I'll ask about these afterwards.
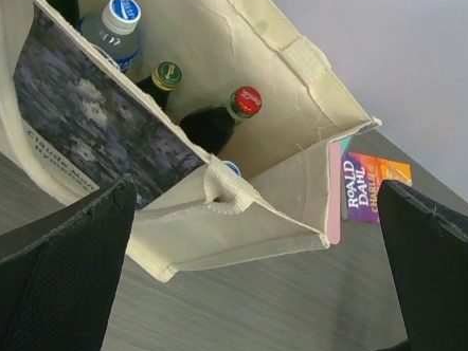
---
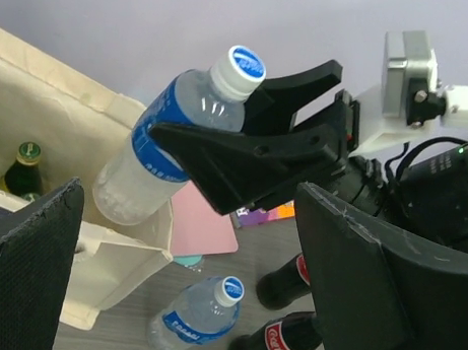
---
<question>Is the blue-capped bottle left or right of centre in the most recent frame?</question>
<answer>Left.</answer>
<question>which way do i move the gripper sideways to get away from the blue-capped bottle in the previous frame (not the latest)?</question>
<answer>Right.</answer>
